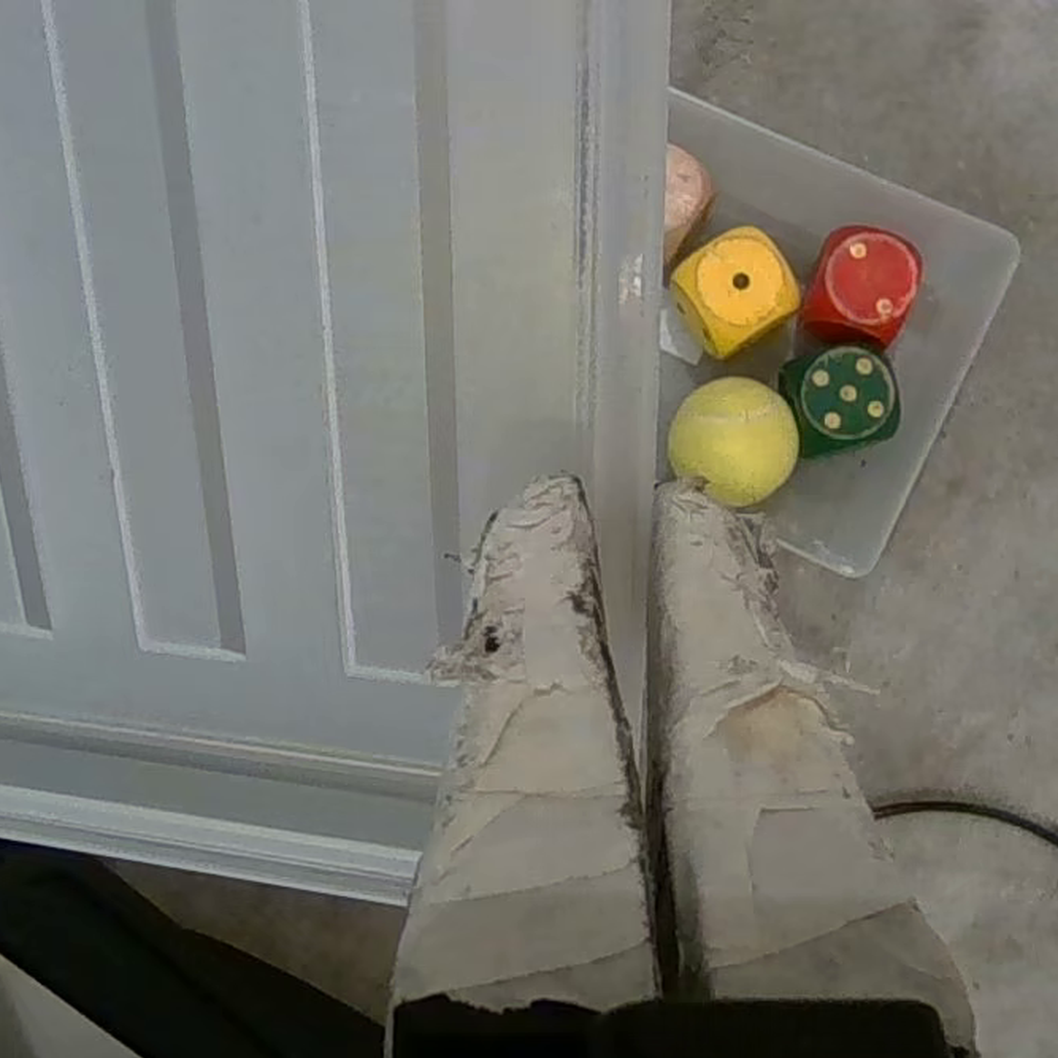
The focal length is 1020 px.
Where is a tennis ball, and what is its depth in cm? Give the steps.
Location: (732, 440)
Edge pixels: (679, 404), (791, 475)
Span in pixels = √((791 − 679)² + (475 − 404)²) = 133 px
True span ≈ 6.5 cm
Depth = focal length × true span ÷ span in pixels = 1020 × 6.5 ÷ 133 = 49.8 cm
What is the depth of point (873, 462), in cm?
52.0
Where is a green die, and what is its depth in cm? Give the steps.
Location: (841, 398)
Edge pixels: (793, 413), (894, 382)
Span in pixels = √((894 − 793)² + (413 − 382)²) = 106 px
True span ≈ 5.2 cm
Depth = focal length × true span ÷ span in pixels = 1020 × 5.2 ÷ 106 = 50.0 cm
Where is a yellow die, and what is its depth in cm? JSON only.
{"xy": [736, 289], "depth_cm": 50.5}
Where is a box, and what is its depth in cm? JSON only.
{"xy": [938, 398], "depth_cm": 48.0}
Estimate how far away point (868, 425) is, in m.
0.502
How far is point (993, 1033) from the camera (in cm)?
55.6
